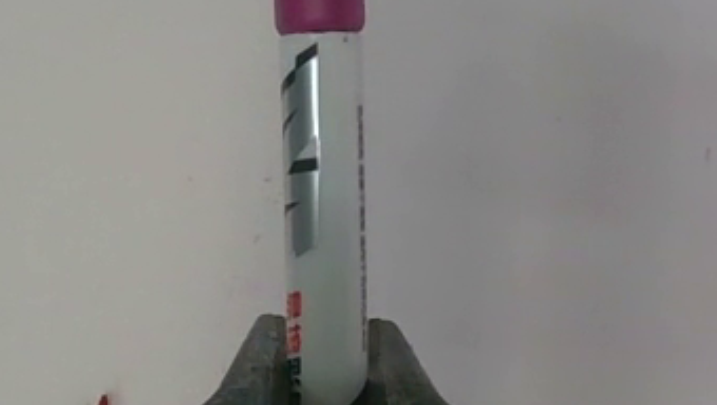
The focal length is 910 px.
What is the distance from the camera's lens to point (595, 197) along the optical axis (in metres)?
0.431

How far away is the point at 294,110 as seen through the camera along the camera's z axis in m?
0.110

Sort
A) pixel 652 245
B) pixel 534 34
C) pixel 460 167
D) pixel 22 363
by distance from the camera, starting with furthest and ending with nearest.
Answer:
pixel 652 245
pixel 534 34
pixel 460 167
pixel 22 363

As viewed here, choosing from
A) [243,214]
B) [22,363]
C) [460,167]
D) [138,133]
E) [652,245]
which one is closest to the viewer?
[22,363]

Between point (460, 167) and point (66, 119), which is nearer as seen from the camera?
point (66, 119)

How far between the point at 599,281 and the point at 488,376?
0.268 ft

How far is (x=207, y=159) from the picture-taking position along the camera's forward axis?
1.044 feet

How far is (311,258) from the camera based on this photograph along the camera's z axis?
0.361 ft

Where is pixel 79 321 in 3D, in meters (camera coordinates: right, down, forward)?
(-0.090, 0.038, 0.289)

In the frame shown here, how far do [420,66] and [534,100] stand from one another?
0.066 m

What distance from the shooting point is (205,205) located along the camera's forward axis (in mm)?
317

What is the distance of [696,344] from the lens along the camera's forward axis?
18.57 inches

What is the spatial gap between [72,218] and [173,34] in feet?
0.238

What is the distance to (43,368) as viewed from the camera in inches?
11.11

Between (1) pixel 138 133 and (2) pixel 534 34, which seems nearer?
(1) pixel 138 133

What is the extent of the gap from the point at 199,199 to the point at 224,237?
1.6cm

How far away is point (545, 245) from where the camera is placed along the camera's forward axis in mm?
412

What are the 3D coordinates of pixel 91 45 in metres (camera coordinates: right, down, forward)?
(-0.087, -0.051, 0.296)

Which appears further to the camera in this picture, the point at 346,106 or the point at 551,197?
the point at 551,197

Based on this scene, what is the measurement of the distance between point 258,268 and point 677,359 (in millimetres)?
246

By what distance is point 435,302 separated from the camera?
1.226ft

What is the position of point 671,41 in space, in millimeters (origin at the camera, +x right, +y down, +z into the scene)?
(159, -82, 468)
